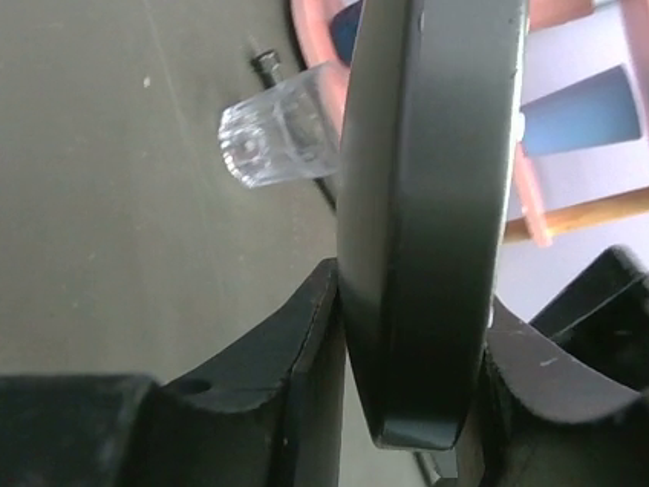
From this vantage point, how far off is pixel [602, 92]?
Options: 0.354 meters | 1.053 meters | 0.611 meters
0.611 meters
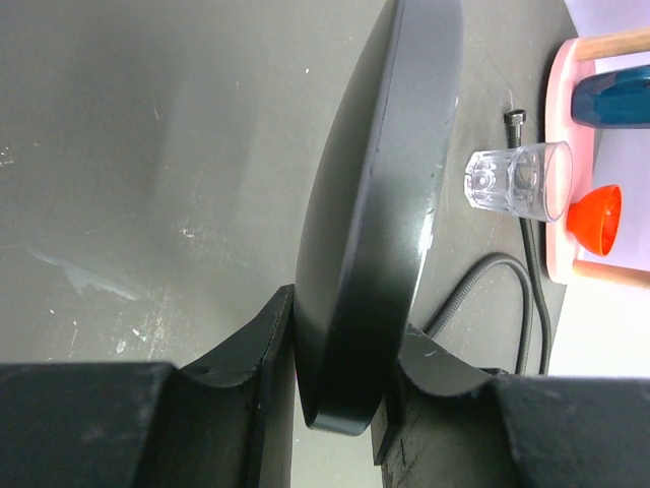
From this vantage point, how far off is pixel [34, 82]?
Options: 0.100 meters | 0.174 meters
0.174 meters
